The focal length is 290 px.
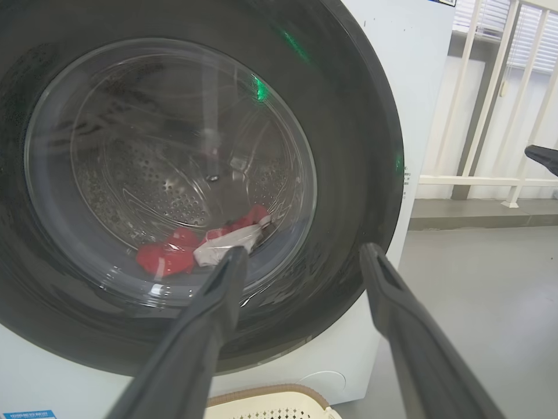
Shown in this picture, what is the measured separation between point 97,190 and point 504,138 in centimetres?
167.9

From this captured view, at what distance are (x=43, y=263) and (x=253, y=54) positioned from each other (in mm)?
309

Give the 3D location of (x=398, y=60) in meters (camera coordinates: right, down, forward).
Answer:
(0.132, -0.166, 0.295)

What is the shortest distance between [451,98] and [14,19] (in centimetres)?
150.0

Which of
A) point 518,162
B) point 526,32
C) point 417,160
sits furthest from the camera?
point 518,162

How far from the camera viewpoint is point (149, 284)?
1.293 ft

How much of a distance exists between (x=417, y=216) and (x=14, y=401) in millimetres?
1384

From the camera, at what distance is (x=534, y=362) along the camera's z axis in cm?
61.6

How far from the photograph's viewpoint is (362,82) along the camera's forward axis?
0.837 feet

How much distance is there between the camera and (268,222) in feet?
1.447

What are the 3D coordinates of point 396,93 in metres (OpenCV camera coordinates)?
(0.135, -0.134, 0.309)

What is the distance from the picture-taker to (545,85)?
1155mm

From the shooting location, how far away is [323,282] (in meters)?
0.357

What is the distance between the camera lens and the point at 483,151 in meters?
1.349

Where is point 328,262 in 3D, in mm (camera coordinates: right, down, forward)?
(62, 66, 351)

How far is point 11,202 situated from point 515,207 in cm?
189.4

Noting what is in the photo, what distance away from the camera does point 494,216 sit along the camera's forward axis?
1.308m

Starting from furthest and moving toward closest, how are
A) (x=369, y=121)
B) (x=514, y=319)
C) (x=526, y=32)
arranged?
(x=526, y=32), (x=514, y=319), (x=369, y=121)

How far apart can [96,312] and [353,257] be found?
1.008 feet

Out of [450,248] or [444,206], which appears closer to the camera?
[450,248]

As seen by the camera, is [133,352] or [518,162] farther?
[518,162]

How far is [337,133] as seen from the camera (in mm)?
289

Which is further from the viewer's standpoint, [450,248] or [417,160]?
[450,248]
